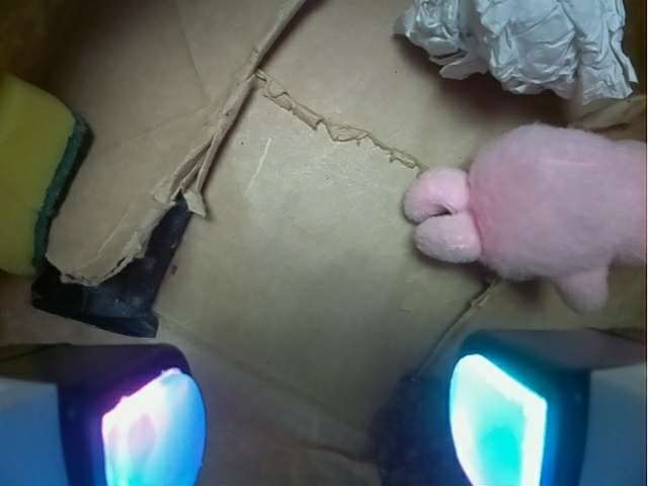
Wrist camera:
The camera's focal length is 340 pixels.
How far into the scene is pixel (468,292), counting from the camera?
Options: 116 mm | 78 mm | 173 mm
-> 116 mm
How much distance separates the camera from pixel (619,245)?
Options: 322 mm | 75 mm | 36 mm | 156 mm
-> 75 mm
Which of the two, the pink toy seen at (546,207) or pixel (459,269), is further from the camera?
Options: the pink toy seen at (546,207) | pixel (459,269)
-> pixel (459,269)
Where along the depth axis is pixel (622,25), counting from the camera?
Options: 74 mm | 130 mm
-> 74 mm
